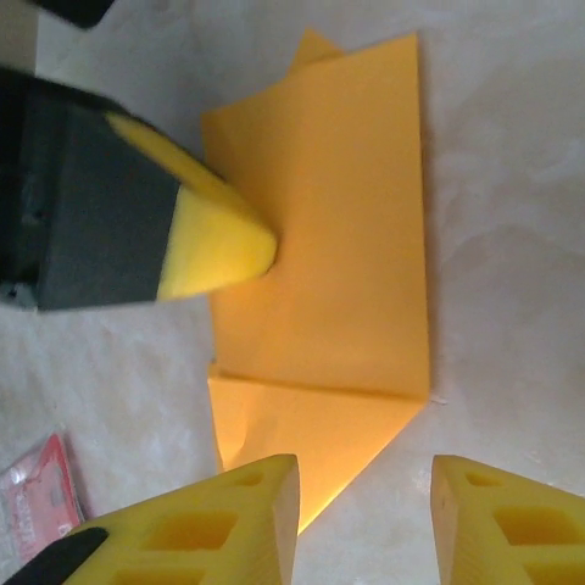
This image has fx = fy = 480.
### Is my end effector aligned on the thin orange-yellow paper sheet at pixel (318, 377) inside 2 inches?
Yep

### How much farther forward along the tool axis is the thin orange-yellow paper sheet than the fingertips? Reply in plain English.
Moving straight along its axis, the tool tip reaches the level of the thin orange-yellow paper sheet after 2.6 inches.

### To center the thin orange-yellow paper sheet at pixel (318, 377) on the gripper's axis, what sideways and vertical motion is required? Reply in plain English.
The sideways and vertical offset from the gripper's axis to the thin orange-yellow paper sheet at pixel (318, 377) is 0.6 inches to the left and 0.9 inches down.

